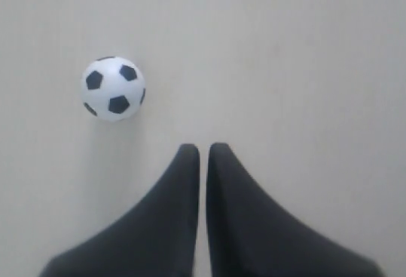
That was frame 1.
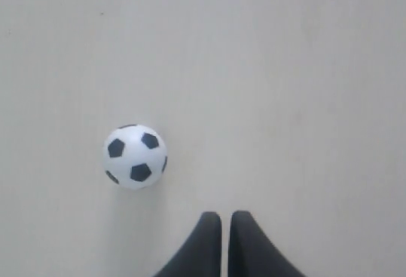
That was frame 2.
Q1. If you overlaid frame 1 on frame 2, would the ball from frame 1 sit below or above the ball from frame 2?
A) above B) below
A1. A

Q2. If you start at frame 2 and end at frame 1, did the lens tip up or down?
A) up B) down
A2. B

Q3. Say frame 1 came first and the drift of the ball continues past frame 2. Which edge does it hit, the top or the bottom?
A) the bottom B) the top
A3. A

